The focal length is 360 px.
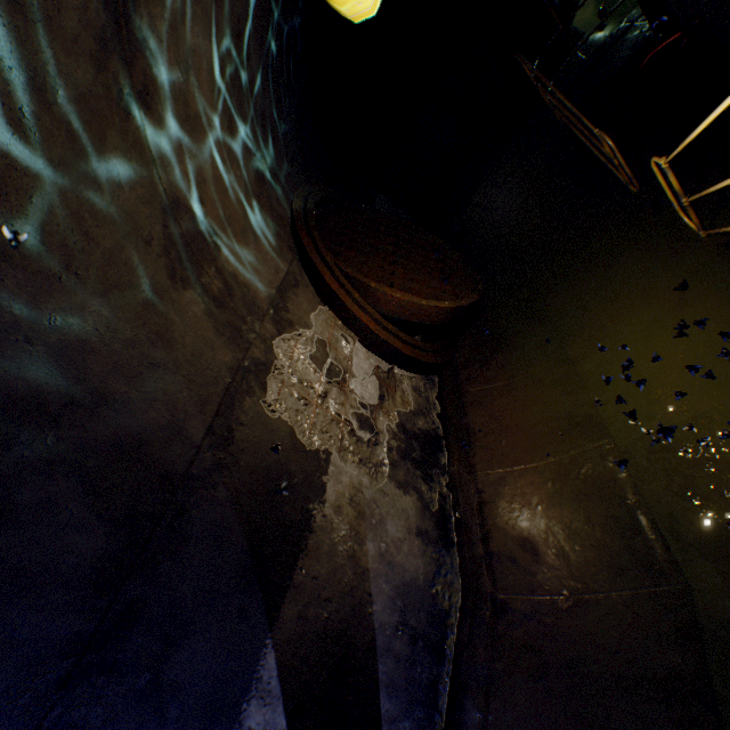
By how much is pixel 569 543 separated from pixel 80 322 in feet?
12.6

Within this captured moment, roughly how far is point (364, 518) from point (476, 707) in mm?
1635

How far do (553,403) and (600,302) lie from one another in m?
1.54

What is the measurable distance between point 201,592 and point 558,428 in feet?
11.8

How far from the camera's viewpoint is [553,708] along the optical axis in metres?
2.59

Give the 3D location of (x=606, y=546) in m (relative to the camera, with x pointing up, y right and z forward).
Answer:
(-1.49, 1.98, 2.99)

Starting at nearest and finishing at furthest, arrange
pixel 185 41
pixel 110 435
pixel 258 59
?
pixel 110 435
pixel 185 41
pixel 258 59

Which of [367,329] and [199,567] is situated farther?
[367,329]

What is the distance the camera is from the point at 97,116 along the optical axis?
67.0 inches

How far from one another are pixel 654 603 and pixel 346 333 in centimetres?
338

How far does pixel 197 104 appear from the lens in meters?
2.56

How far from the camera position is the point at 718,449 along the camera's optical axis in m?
2.91

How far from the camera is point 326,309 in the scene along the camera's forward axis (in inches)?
157

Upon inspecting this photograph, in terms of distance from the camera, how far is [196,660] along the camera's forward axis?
186 cm

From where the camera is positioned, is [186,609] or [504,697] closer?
[186,609]

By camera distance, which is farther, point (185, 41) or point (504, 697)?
point (504, 697)

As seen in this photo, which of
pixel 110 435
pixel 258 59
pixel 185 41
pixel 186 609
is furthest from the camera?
pixel 258 59

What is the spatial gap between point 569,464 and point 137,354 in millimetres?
3768

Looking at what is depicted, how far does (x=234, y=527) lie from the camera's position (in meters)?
2.13

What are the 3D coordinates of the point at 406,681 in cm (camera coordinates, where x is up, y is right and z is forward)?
(-223, 29, 258)

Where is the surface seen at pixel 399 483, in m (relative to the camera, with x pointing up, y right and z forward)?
(-1.08, 0.32, 3.33)

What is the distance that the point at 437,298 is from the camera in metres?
4.54

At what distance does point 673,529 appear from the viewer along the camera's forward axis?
285cm
